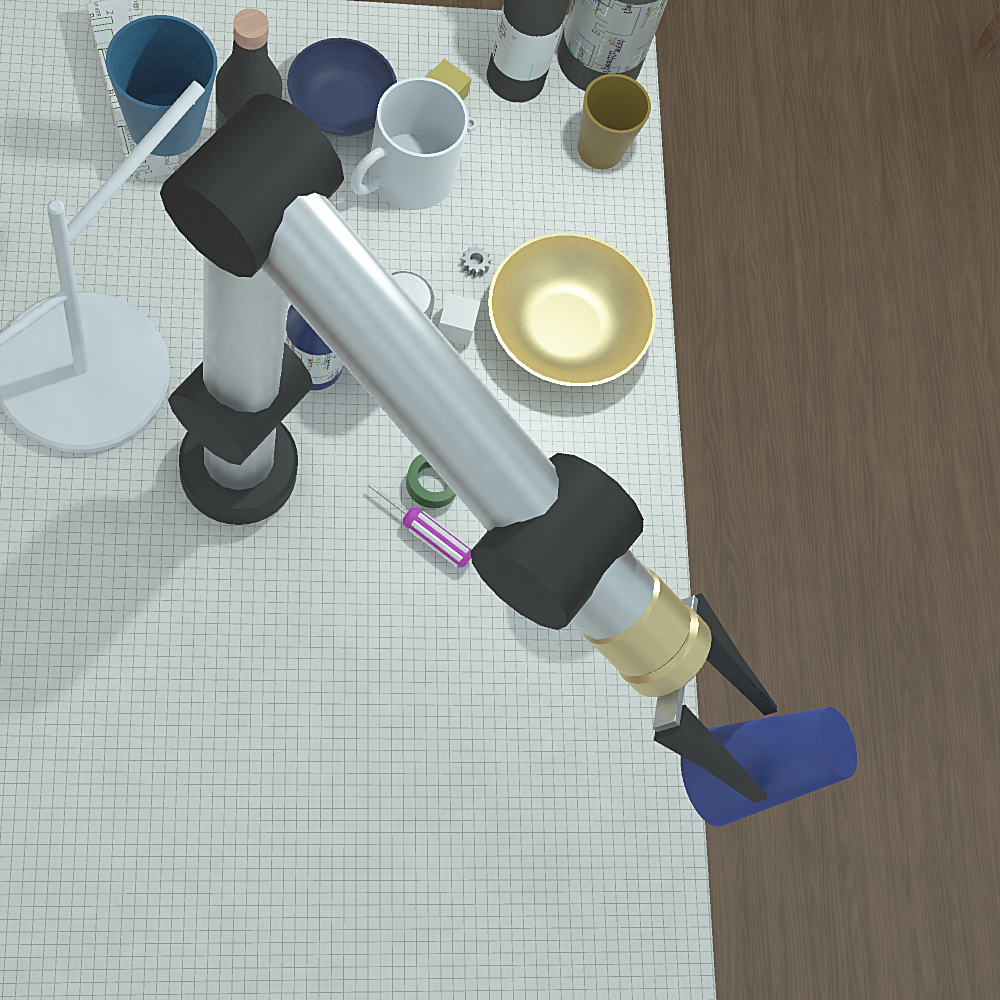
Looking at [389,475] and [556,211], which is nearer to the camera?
[389,475]

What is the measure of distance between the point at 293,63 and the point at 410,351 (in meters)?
0.71

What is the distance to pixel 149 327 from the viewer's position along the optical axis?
1686 mm

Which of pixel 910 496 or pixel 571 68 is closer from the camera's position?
pixel 571 68

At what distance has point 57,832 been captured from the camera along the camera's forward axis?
5.023 feet

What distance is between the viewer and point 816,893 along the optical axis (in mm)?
2247

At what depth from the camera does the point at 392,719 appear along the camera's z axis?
63.24 inches

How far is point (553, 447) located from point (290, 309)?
28.2cm

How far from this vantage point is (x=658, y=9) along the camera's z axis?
5.722ft

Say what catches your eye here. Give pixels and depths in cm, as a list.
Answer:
- mug [416,129]: 180.1 cm
- bowl [572,309]: 176.8 cm

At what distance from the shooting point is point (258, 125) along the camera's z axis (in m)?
1.15

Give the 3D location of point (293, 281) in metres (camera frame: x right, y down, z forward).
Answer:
(-0.132, -0.140, 1.165)

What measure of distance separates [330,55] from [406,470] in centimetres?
43.8

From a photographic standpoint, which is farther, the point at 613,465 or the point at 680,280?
the point at 680,280

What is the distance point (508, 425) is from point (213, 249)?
223 millimetres

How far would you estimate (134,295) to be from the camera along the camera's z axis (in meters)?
1.71

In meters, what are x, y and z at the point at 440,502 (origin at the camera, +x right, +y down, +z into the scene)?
(-0.054, 0.002, 1.667)

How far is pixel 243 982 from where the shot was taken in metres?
1.51
